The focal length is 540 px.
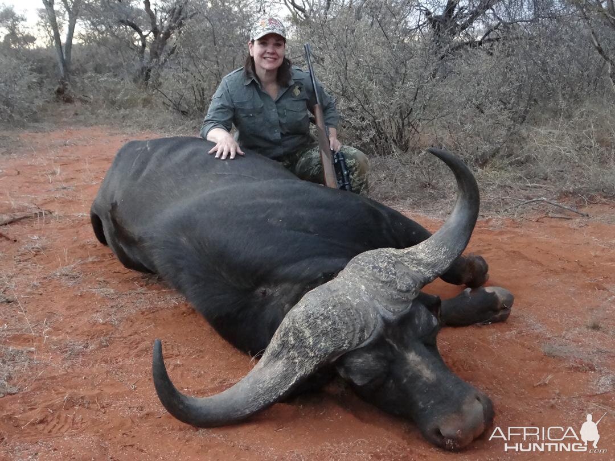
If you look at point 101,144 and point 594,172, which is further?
point 101,144

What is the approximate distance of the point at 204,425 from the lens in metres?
1.94

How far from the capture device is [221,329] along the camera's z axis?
260 cm

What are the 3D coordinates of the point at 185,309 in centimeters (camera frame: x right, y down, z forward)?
(-75, 49, 333)

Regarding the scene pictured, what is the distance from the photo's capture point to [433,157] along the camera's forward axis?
5859mm

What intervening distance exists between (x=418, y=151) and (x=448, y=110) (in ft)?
1.93

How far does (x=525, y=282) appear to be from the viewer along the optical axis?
3.39 metres

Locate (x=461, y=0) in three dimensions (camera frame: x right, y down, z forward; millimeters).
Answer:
(2359, -3528, 8242)

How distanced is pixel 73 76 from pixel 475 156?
11.5 meters

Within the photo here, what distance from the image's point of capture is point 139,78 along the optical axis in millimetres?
12445

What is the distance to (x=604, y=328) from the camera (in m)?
2.82

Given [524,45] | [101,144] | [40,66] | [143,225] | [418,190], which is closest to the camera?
[143,225]

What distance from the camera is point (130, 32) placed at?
13461mm

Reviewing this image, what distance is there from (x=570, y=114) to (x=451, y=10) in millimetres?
2975

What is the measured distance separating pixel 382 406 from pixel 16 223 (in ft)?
12.9

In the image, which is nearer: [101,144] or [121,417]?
[121,417]

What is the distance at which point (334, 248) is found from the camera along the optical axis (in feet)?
8.40

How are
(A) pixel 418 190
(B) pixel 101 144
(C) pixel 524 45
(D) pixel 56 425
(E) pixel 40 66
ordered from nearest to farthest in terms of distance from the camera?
(D) pixel 56 425
(A) pixel 418 190
(C) pixel 524 45
(B) pixel 101 144
(E) pixel 40 66

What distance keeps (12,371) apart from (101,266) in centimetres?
147

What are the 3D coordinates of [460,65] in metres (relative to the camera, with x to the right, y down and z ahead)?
(1.84, -1.98, 6.45)

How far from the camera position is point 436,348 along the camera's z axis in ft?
7.18

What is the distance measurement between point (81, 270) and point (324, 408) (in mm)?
2372

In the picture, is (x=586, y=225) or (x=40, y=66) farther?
(x=40, y=66)
